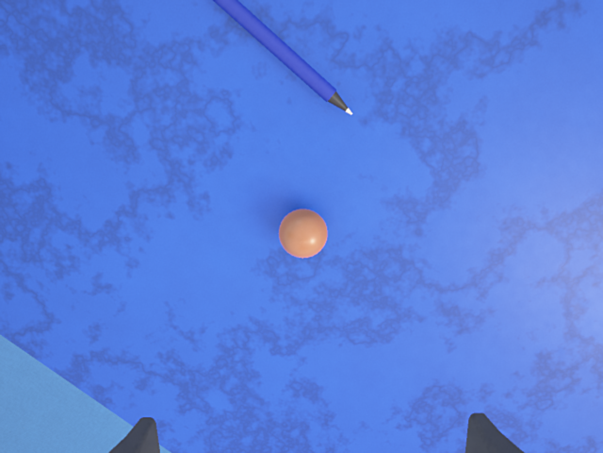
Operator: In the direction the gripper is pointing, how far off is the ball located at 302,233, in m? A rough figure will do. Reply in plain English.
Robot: Projected onto the approach axis, the distance from the fingertips to the ball located at 302,233 comes to 0.11 m.
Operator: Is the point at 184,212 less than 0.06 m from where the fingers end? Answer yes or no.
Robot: no
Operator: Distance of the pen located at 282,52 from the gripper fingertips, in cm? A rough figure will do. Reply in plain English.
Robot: The straight-line distance between the gripper tips and the pen located at 282,52 is 17 cm.
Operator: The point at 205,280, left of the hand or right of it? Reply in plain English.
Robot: To reach the point at 205,280, the hand has to go left.
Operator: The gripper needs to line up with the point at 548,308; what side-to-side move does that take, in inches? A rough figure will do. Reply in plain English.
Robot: The side offset from the fingertips to the point at 548,308 works out to 5 in right.
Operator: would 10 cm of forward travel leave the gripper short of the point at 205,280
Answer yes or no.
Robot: yes
